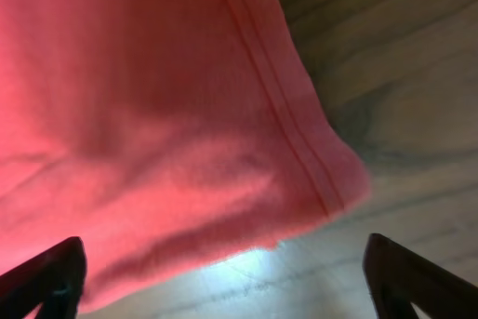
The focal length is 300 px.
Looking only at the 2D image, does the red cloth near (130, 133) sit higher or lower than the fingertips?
higher
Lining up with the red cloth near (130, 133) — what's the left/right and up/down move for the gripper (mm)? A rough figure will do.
left 42 millimetres / up 21 millimetres
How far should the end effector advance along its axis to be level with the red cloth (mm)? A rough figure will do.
56 millimetres
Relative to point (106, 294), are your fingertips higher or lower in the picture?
higher
